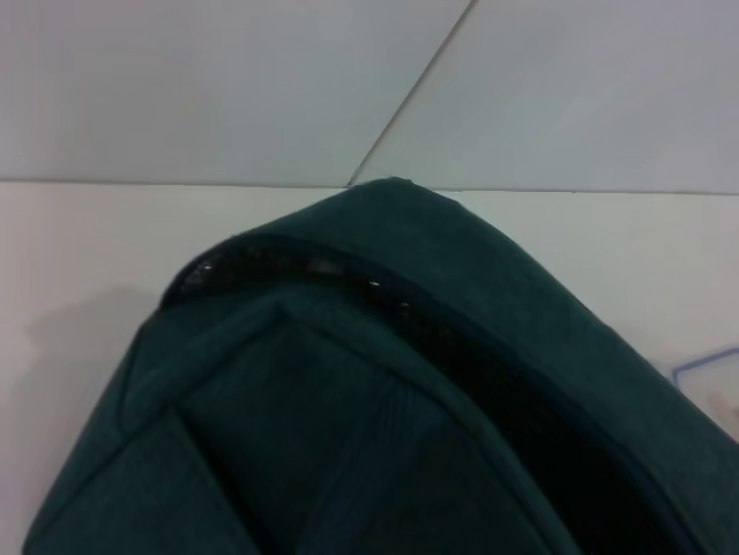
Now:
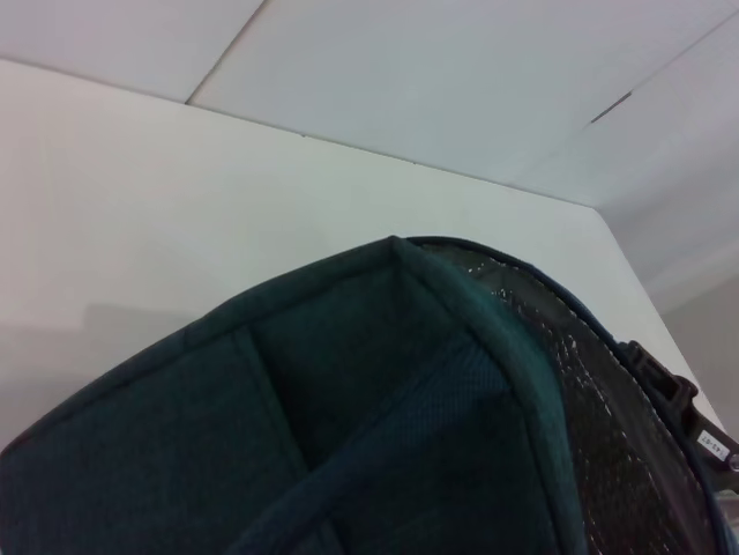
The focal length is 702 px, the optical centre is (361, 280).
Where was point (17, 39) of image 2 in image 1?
[196, 169]
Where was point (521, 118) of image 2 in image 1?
[686, 131]
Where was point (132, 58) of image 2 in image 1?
[295, 162]
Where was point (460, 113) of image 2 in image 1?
[617, 140]
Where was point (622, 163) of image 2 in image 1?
out of view
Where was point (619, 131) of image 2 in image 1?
out of view
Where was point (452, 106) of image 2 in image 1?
[608, 136]
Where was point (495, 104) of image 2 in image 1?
[656, 124]
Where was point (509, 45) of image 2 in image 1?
[668, 69]
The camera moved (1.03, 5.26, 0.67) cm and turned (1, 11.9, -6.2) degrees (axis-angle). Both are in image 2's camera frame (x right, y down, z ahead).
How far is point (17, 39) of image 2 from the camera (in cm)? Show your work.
In image 1: (196, 169)
Lens distortion: small
Corrected for the turn = (196, 169) rotated by (-1, -11.9, 6.2) degrees = (47, 147)
Disparity in y = 147 - 39 = 108 px
Pixels from centre = 147 - 280 = -133 px
Depth = (focal length * move down - pixels from centre * move ahead) / disparity = (702 * 5.26 - (-133) * 0.67) / 108 = (3692.52 - (-89.11)) / 108 = 3781.63 / 108 = 35.0 cm
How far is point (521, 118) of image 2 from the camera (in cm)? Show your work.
In image 1: (686, 131)
Lens distortion: small
Corrected for the turn = (686, 131) rotated by (-1, -11.9, 6.2) degrees = (534, 180)
Disparity in y = 180 - 118 = 62 px
Pixels from centre = 180 - 280 = -100 px
Depth = (focal length * move down - pixels from centre * move ahead) / disparity = (702 * 5.26 - (-100) * 0.67) / 62 = (3692.52 - (-67)) / 62 = 3759.52 / 62 = 60.6 cm
